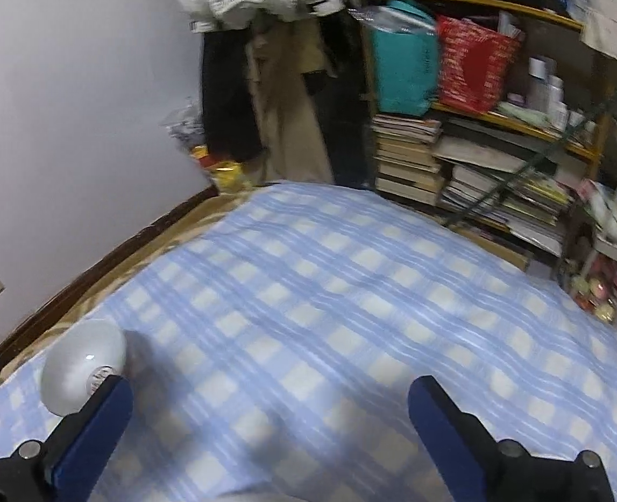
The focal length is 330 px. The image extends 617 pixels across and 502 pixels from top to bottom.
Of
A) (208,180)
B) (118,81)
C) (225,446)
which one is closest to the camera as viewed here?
(225,446)

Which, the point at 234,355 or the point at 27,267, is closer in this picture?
the point at 234,355

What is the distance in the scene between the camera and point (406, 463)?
0.681 ft

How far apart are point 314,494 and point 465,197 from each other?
0.930 meters

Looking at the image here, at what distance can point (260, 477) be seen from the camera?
0.701 feet

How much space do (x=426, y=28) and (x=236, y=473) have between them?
94.5cm

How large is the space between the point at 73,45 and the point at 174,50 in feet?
1.191

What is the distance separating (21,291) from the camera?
820 millimetres

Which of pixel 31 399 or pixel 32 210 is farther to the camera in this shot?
pixel 32 210

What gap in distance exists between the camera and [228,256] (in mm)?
418

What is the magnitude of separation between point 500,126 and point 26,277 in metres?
1.543

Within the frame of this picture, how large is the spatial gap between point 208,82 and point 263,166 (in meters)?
0.344

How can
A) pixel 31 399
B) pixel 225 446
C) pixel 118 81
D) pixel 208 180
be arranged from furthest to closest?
pixel 208 180 → pixel 118 81 → pixel 31 399 → pixel 225 446

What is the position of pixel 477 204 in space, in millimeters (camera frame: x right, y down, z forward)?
(472, -135, 831)

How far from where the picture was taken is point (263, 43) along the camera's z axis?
2.674 feet

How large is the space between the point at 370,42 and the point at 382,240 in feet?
2.197

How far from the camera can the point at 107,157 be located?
3.077 ft

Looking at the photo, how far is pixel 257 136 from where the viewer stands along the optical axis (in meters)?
1.022

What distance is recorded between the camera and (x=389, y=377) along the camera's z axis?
26.7 centimetres

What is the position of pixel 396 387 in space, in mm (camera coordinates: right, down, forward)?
(78, 114, 259)

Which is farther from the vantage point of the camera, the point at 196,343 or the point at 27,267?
the point at 27,267

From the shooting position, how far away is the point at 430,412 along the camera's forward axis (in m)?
0.085

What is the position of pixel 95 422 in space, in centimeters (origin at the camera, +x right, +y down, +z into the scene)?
(-5.6, 4.5, 6.7)
